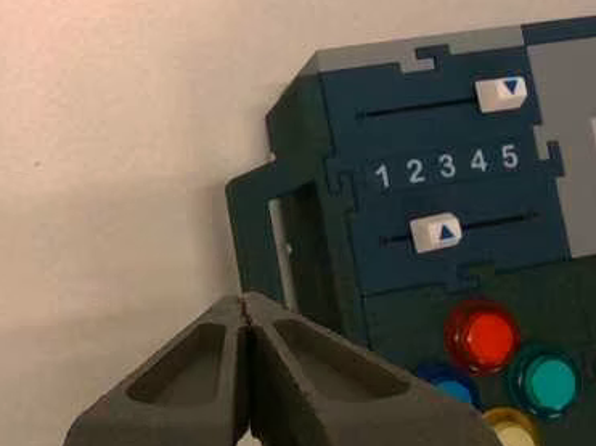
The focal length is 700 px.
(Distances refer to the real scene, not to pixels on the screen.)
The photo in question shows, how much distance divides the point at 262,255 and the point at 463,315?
9.0 centimetres

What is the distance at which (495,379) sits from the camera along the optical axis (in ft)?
1.035

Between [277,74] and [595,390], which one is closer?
[595,390]

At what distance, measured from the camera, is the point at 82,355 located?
35.3 cm

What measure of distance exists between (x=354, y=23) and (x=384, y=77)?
10.6cm

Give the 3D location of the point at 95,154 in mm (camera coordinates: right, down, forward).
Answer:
(-109, -37, 363)

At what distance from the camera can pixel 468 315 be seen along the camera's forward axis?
1.018 ft

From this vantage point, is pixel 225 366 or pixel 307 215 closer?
pixel 225 366

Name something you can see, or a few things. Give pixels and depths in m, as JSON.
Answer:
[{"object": "twin white slider", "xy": [437, 233], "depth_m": 0.298}, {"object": "top slider", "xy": [503, 93], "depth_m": 0.312}]

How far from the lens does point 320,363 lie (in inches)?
4.14

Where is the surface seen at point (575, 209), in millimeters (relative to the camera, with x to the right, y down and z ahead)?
(123, -6, 332)

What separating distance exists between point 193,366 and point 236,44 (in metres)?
0.312

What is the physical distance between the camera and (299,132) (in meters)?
0.322

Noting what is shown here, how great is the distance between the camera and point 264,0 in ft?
1.294

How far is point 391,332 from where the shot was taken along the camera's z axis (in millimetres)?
305

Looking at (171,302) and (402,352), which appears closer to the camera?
(402,352)

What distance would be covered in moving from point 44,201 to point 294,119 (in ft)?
0.459

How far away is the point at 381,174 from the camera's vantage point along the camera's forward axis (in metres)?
0.310
